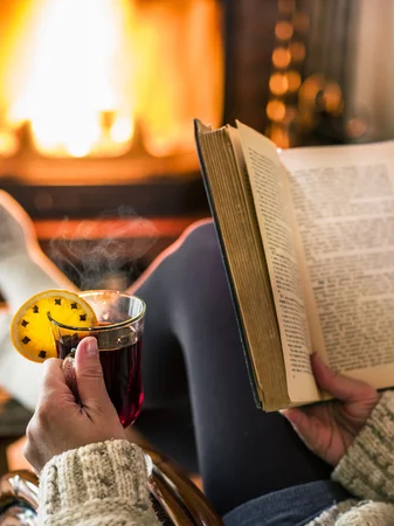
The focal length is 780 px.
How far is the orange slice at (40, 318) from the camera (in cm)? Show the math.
Opposite edges: (15, 350), (81, 297)
True size ≈ 7.4 cm
Size in the image = √((81 − 15)² + (350 − 297)²) = 85 px
Distance from the camera = focal length × true size / size in the image = 780 × 7.4 / 85 = 67.9 cm
